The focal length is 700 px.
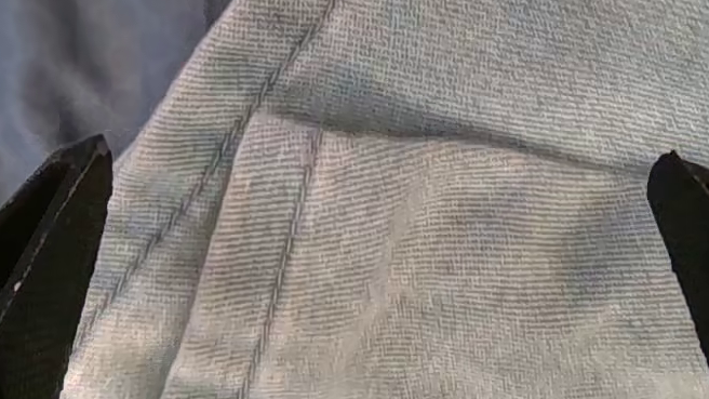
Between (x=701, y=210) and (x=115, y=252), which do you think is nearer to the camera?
(x=701, y=210)

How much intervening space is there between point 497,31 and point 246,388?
0.298ft

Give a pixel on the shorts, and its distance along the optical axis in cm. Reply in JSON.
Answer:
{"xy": [493, 273], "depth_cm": 15.1}

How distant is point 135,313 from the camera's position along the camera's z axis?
0.147 metres

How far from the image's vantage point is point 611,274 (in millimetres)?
152

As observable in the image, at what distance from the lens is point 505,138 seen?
5.73 inches

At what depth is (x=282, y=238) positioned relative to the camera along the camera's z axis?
143 millimetres

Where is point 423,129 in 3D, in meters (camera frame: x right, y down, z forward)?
(0.014, -0.015, 0.144)

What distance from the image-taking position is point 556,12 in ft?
0.453

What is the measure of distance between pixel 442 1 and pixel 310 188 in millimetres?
45

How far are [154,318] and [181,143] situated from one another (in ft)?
0.126

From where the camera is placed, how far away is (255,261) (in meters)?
0.144

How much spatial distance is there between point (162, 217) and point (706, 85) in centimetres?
11.5

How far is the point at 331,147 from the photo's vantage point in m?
0.141

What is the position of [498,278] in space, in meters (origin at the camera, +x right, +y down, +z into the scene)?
(0.031, 0.017, 0.151)

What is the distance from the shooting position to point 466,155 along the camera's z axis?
0.475 feet

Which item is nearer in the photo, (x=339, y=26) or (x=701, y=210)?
(x=701, y=210)
